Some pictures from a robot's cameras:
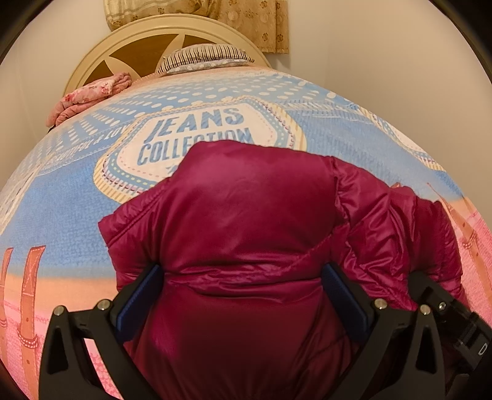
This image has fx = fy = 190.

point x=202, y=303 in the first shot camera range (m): 0.106
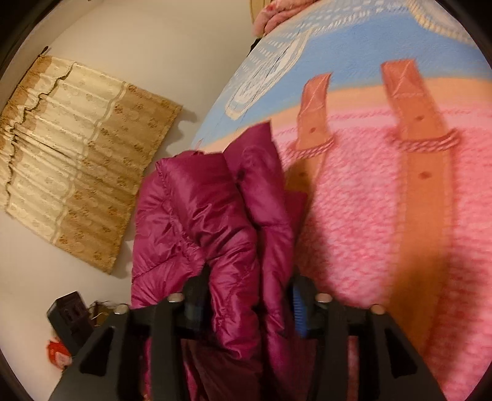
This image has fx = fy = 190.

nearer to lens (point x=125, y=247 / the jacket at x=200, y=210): jacket at x=200, y=210
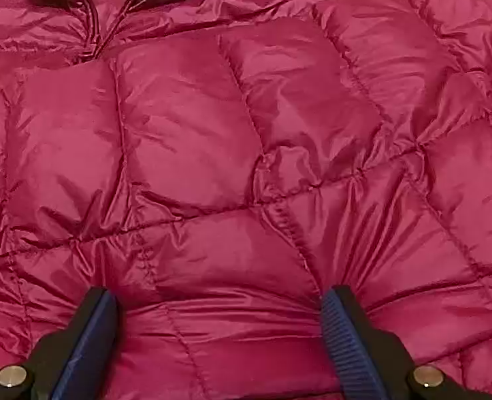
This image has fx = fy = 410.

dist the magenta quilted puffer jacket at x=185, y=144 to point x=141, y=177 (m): 0.018
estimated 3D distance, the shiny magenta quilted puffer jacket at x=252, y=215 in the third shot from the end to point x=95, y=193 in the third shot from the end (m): 0.263
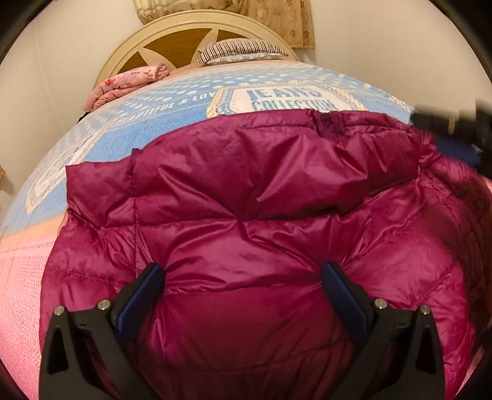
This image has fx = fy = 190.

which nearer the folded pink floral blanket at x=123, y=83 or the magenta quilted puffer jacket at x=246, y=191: magenta quilted puffer jacket
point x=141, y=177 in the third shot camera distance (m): 0.128
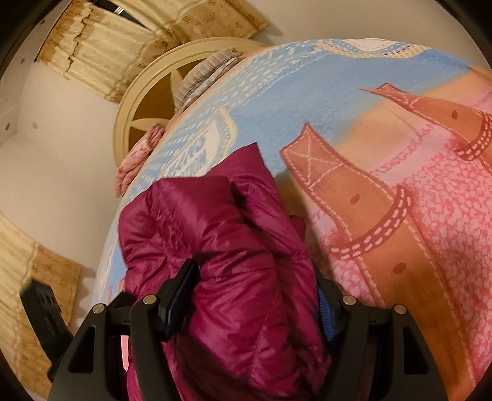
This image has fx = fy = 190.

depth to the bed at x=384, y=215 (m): 0.119
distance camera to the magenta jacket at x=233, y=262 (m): 0.089
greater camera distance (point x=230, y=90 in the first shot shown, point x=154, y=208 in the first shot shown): point x=230, y=90 in the first shot shown
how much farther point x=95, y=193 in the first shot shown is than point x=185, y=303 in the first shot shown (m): 0.123
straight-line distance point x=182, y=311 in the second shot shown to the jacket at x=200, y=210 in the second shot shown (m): 0.062
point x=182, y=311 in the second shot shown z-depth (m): 0.076
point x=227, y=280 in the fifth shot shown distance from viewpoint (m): 0.087
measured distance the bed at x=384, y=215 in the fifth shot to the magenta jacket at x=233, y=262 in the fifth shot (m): 0.118
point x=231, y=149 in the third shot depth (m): 0.134
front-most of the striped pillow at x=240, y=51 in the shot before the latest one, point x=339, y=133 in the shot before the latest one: point x=339, y=133 in the shot before the latest one
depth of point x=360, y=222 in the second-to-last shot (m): 0.108
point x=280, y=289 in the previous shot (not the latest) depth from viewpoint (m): 0.094
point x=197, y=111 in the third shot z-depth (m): 0.143
